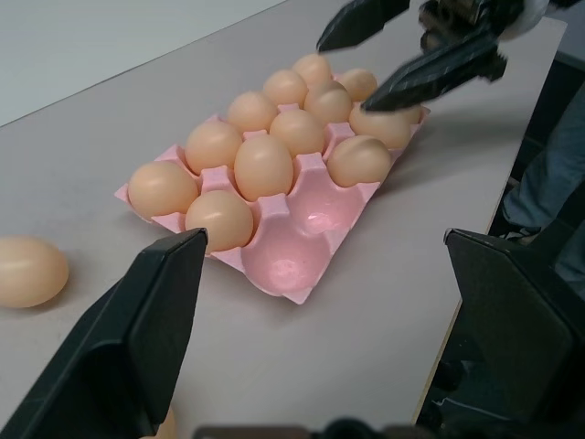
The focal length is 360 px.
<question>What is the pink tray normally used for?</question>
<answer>It is normally used to hold eggs and keep them from rolling or breaking.</answer>
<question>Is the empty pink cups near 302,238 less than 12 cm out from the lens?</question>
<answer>nope</answer>
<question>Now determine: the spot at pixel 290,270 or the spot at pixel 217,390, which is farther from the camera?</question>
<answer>spot at pixel 290,270</answer>
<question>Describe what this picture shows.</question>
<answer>A pink tray mostly filled with light brown eggs sits on a pale table, with dark gripper fingers in the foreground and another dark gripper reaching in from the top right.</answer>
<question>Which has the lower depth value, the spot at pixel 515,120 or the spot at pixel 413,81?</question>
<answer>spot at pixel 413,81</answer>
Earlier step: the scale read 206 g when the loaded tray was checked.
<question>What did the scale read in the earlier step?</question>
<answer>The scale read 206 g.</answer>
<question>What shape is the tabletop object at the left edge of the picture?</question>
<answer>It is a rounded oval.</answer>
